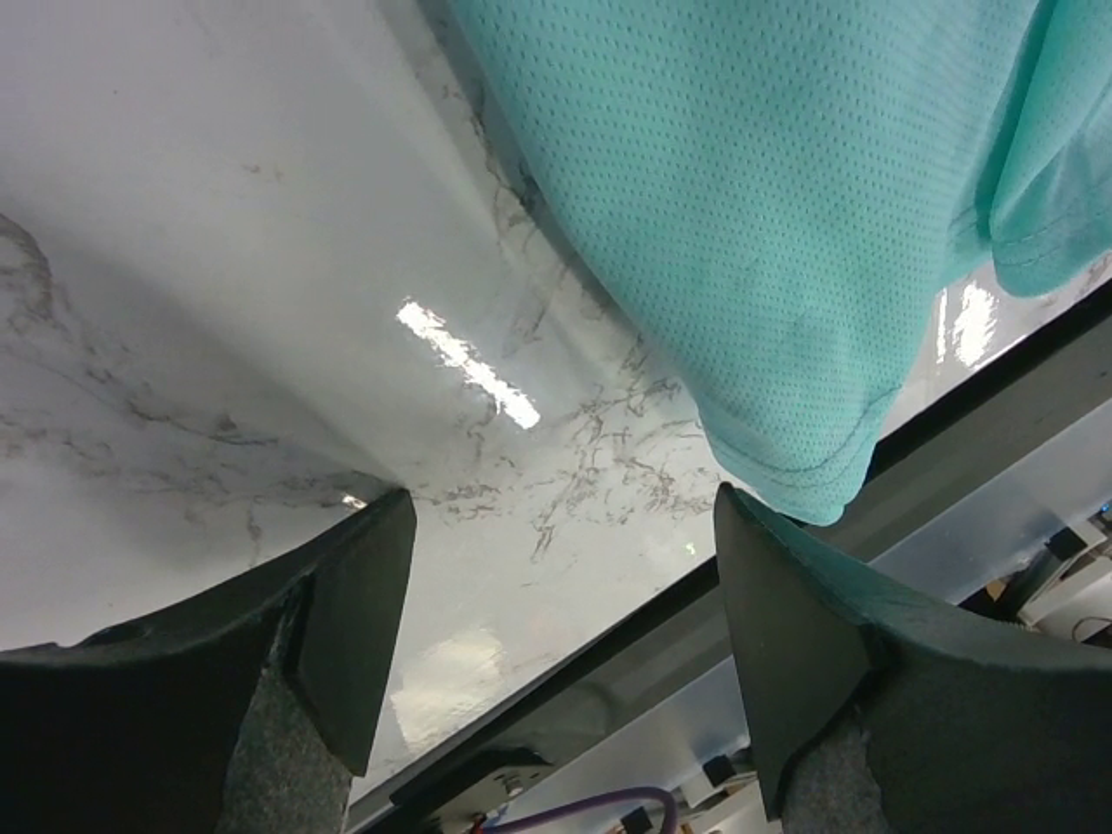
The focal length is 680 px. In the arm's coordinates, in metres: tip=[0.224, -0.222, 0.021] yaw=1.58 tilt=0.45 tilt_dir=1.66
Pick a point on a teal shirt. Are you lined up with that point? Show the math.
Teal shirt: pixel (765, 228)
Where the gripper would land: (528, 452)
Error right in the image ~ 0.035 m
Error up in the image ~ 0.064 m
Image right, in the arm's axes = (cos(yaw), sin(yaw)) = (cos(1.58), sin(1.58)) = (-0.009, 1.000)
Image up, in the arm's axes = (-sin(yaw), cos(yaw)) = (-1.000, -0.009)
Move = error right * image right + error up * image up = 0.035 * (-0.009, 1.000) + 0.064 * (-1.000, -0.009) = (-0.064, 0.034) m
Goal = tip + move = (0.224, -0.222) + (-0.064, 0.034) = (0.160, -0.188) m
Distance to move = sqrt((-0.064)**2 + 0.034**2) = 0.072 m
Lined up (within 0.02 m)? 0.072 >= 0.02, so no
